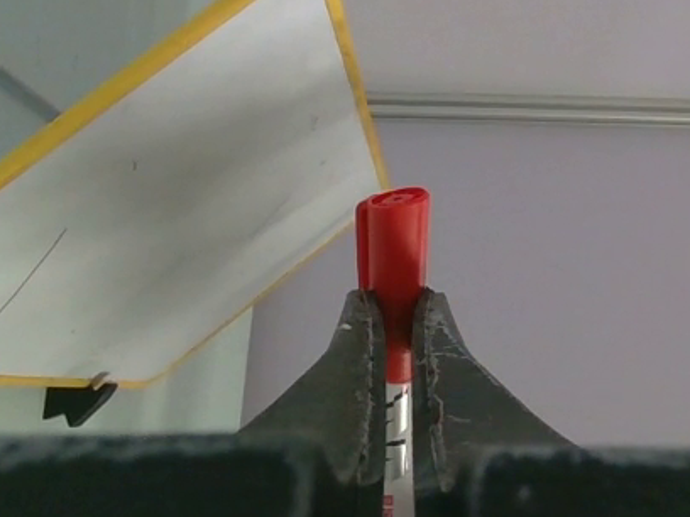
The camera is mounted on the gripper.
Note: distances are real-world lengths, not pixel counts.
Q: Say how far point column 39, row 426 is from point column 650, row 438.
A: 26.4 in
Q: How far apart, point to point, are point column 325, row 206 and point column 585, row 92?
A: 23.7 in
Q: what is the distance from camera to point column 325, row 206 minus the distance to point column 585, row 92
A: -18.6 in
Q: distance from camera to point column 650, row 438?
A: 32.5 in
